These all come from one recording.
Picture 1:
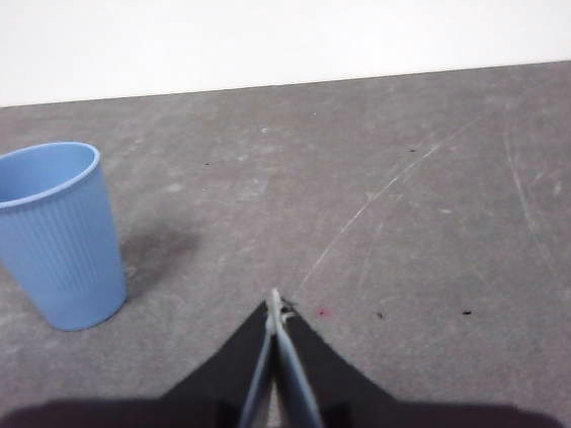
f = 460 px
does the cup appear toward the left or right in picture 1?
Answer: left
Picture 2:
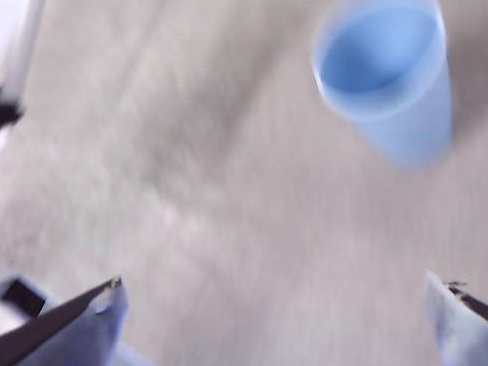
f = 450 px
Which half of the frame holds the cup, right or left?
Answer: right
